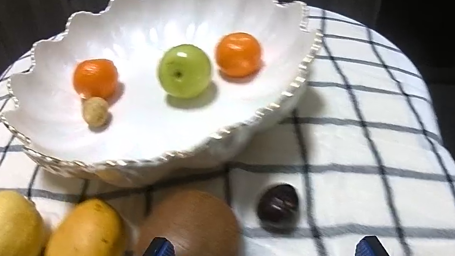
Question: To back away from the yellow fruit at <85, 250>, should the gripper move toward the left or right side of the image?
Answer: Right

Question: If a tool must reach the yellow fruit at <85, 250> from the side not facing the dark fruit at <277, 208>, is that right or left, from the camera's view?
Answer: Left

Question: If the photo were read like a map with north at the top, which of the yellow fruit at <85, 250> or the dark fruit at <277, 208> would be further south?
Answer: The yellow fruit

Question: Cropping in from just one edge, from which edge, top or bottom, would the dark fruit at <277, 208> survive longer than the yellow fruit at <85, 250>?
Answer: Bottom

